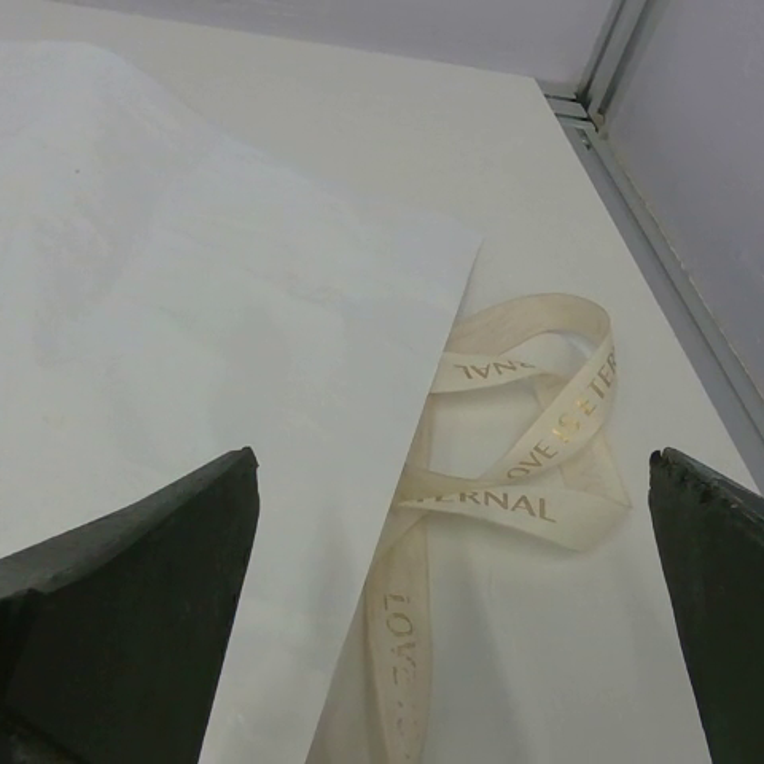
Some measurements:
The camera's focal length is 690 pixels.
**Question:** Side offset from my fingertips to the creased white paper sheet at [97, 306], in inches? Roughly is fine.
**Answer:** Should be 6 in to the left.

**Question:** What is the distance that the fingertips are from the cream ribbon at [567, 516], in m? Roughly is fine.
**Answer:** Close to 0.12 m.

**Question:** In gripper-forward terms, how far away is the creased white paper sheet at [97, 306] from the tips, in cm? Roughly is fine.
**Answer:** 12 cm in the pointing direction.

